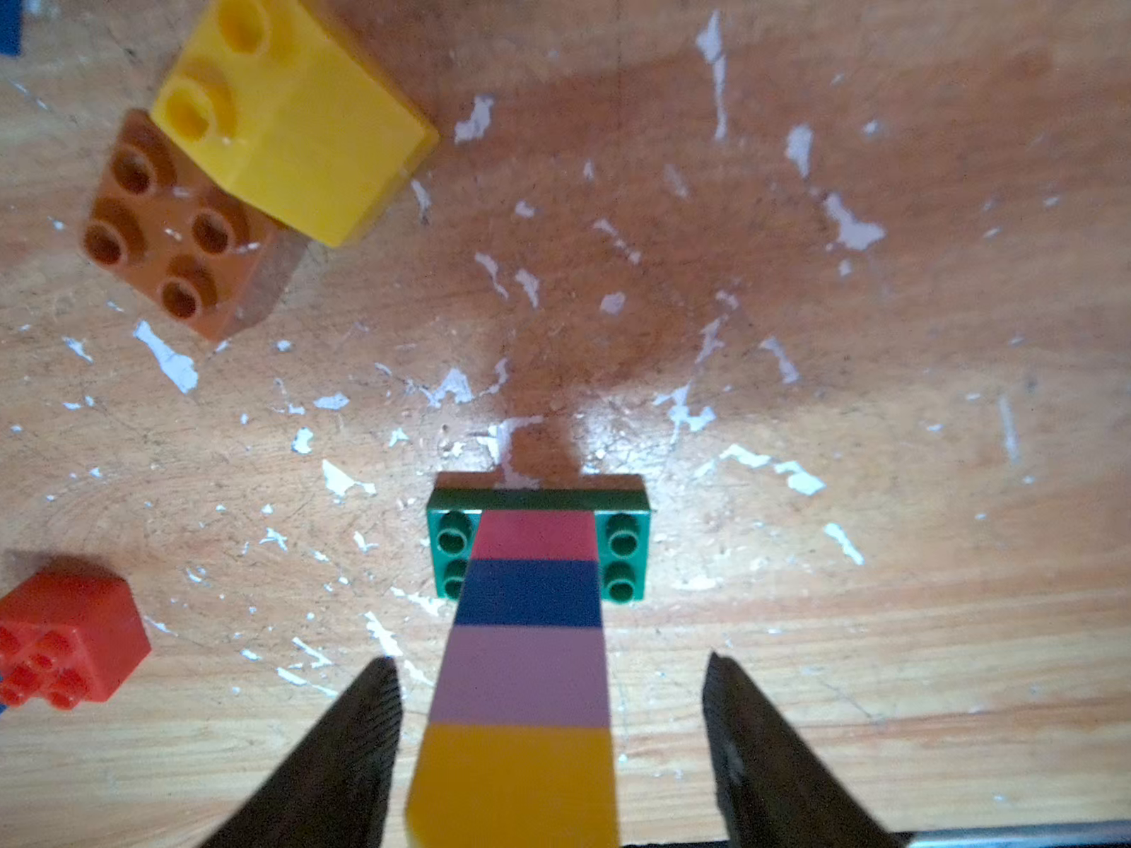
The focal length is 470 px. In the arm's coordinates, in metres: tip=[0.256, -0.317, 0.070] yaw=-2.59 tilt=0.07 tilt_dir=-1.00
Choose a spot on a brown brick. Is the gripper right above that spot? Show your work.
Brown brick: at (176, 228)
Spot straight below the gripper: (545, 678)
Offset right in the picture: about -0.075 m
Offset up in the picture: about 0.078 m
Picture right, in the arm's axes = (cos(yaw), sin(yaw)) = (cos(-2.59), sin(-2.59)) = (-0.852, -0.524)
Picture up, in the arm's axes = (-sin(yaw), cos(yaw)) = (0.524, -0.852)
Move = offset right * picture right + offset up * picture up = -0.075 * (-0.852, -0.524) + 0.078 * (0.524, -0.852) = (0.105, -0.027) m
Target = tip + move = (0.256, -0.317) + (0.105, -0.027) = (0.361, -0.344) m
Length of the move = sqrt(0.105^2 + (-0.027)^2) = 0.108 m
Lined up (within 0.02 m)? 0.108 >= 0.02, so no
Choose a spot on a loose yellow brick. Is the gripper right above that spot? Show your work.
Loose yellow brick: at (292, 117)
Spot straight below the gripper: (545, 678)
Offset right in the picture: about -0.045 m
Offset up in the picture: about 0.096 m
Picture right, in the arm's axes = (cos(yaw), sin(yaw)) = (cos(-2.59), sin(-2.59)) = (-0.852, -0.524)
Picture up, in the arm's axes = (-sin(yaw), cos(yaw)) = (0.524, -0.852)
Move = offset right * picture right + offset up * picture up = -0.045 * (-0.852, -0.524) + 0.096 * (0.524, -0.852) = (0.089, -0.058) m
Target = tip + move = (0.256, -0.317) + (0.089, -0.058) = (0.345, -0.375) m
Length of the move = sqrt(0.089^2 + (-0.058)^2) = 0.106 m
Lined up (within 0.02 m)? 0.106 >= 0.02, so no
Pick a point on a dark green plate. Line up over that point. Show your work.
Dark green plate: at (623, 557)
Spot straight below the gripper: (545, 678)
Offset right in the picture: about 0.022 m
Offset up in the picture: about -0.006 m (measured parallel to the ground, though from here the point appears above the landing spot)
Picture right, in the arm's axes = (cos(yaw), sin(yaw)) = (cos(-2.59), sin(-2.59)) = (-0.852, -0.524)
Picture up, in the arm's axes = (-sin(yaw), cos(yaw)) = (0.524, -0.852)
Move = offset right * picture right + offset up * picture up = 0.022 * (-0.852, -0.524) + (-0.006) * (0.524, -0.852) = (-0.022, -0.006) m
Target = tip + move = (0.256, -0.317) + (-0.022, -0.006) = (0.234, -0.323) m
Length of the move = sqrt((-0.022)^2 + (-0.006)^2) = 0.023 m
Lined up before the move (within 0.02 m)? 0.023 >= 0.02, so no
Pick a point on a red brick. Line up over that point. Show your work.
Red brick: at (59, 639)
Spot straight below the gripper: (545, 678)
Offset right in the picture: about -0.149 m
Offset up in the picture: about -0.033 m (measured parallel to the ground, though from here the point appears above the landing spot)
Picture right, in the arm's axes = (cos(yaw), sin(yaw)) = (cos(-2.59), sin(-2.59)) = (-0.852, -0.524)
Picture up, in the arm's axes = (-sin(yaw), cos(yaw)) = (0.524, -0.852)
Move = offset right * picture right + offset up * picture up = -0.149 * (-0.852, -0.524) + (-0.033) * (0.524, -0.852) = (0.110, 0.106) m
Target = tip + move = (0.256, -0.317) + (0.110, 0.106) = (0.366, -0.211) m
Length of the move = sqrt(0.110^2 + 0.106^2) = 0.153 m
Lined up before the move (within 0.02 m)? 0.153 >= 0.02, so no
